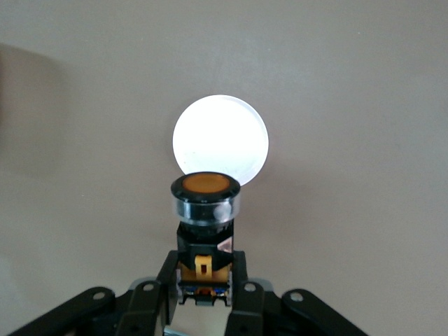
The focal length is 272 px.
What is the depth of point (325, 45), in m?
0.487
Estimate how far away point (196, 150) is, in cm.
54.3
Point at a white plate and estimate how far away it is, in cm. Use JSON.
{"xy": [221, 138], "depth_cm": 53.5}
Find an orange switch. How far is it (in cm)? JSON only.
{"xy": [205, 210], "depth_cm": 13.0}
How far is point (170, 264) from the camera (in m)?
0.140
